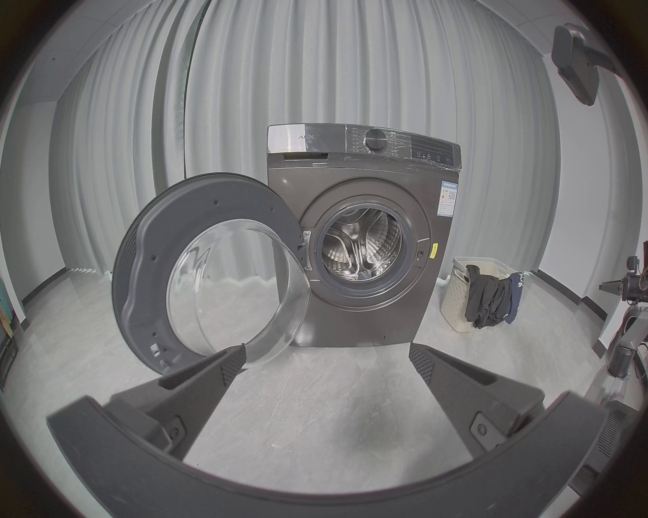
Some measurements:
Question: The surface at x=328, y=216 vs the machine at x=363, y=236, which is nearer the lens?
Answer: The surface at x=328, y=216

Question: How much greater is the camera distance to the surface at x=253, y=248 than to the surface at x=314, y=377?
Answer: 20.0 in

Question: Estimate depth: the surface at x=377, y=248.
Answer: 31.8 in

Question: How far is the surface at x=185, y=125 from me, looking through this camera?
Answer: 28.7 in

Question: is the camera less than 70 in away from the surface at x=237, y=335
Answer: Yep

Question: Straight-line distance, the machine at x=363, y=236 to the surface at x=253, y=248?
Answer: 28.3 in

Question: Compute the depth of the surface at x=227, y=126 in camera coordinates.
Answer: 31.5 in

